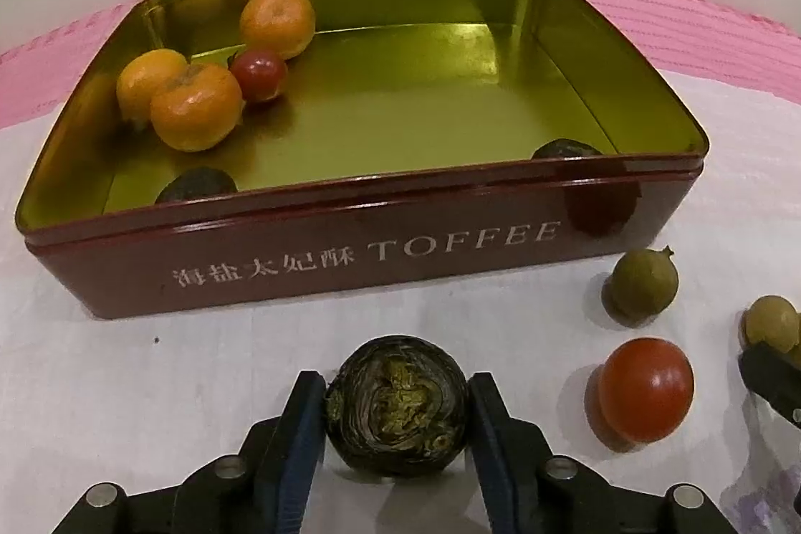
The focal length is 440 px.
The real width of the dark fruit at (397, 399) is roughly 0.036 m.
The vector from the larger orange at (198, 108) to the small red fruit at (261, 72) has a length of 0.038 m.
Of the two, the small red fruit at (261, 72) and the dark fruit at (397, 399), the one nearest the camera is the dark fruit.
